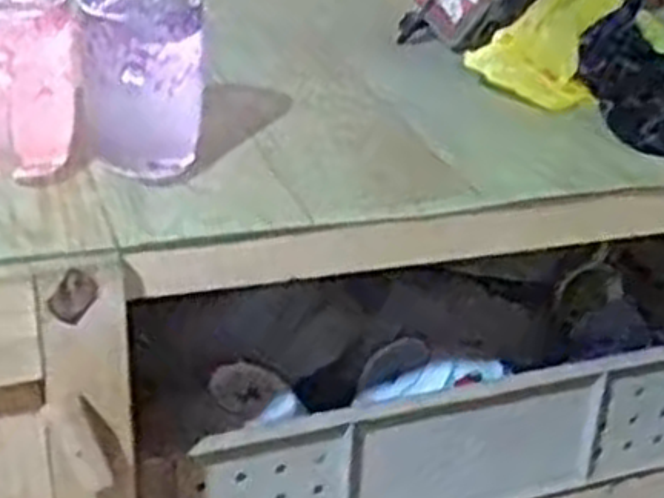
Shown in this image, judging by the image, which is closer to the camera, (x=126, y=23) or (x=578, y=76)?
(x=126, y=23)

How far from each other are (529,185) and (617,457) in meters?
0.33

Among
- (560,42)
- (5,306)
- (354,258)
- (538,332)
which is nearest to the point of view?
(5,306)

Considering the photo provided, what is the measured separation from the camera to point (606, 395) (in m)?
1.00

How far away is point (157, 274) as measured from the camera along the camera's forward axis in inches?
28.81

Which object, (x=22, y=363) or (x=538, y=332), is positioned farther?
(x=538, y=332)

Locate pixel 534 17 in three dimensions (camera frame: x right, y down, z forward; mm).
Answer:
(166, -190, 962)

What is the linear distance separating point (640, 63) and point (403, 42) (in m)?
0.22

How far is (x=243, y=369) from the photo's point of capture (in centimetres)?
95.0

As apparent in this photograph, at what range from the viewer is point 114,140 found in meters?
0.77

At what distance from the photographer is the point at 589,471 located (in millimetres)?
1026

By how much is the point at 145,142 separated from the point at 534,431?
0.42 metres

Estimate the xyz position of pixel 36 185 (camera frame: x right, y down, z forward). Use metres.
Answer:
(-0.192, -0.041, 0.783)

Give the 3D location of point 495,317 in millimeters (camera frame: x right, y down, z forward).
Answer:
(167, 70, 1192)

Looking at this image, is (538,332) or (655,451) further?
(538,332)

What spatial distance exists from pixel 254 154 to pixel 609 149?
0.861 ft

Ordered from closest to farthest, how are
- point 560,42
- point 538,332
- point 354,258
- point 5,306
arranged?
point 5,306 → point 354,258 → point 560,42 → point 538,332

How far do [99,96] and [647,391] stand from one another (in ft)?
1.78

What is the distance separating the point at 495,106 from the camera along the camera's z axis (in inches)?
36.80

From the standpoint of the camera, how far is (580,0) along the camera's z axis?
0.97m

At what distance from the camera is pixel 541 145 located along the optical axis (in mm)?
877

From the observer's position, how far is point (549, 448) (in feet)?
3.28

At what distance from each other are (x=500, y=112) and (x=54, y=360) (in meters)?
0.41
